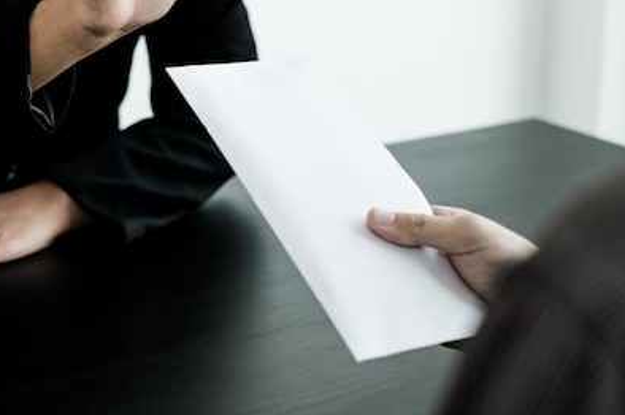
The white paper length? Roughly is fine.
about 0.21 meters
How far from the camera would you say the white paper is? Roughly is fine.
about 1.06 meters
